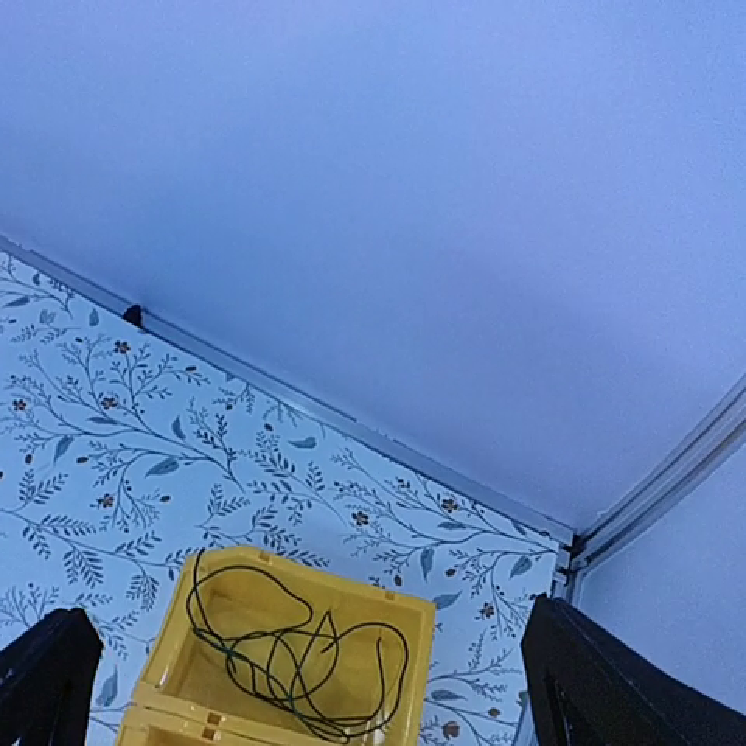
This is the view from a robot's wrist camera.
Measure the gap from the fingertips to the yellow bin near (x=372, y=675). (in m)

0.319 meters.

